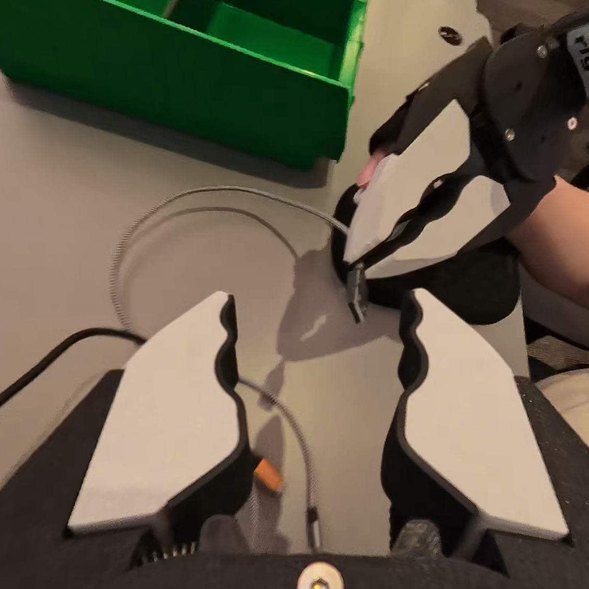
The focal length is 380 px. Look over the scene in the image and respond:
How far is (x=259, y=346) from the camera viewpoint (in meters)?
0.295

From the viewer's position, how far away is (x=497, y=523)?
0.056 metres

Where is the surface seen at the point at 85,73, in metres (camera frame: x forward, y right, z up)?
(0.323, -0.158, 0.167)

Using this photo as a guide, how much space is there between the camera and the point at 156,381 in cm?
8.8

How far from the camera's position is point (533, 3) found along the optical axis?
6.658ft

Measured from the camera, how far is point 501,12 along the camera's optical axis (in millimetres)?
1920

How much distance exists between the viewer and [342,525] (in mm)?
252

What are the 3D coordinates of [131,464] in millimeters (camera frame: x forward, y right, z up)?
(69, -29, -31)

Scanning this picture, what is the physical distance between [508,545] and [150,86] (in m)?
0.360

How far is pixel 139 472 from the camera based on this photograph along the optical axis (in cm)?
6.8

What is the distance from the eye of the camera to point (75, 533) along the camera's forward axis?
0.059 metres

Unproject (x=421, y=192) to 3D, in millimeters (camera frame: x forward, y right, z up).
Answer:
(189, 64, 49)

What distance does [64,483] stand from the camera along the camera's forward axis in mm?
67

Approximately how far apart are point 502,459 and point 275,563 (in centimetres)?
4.4
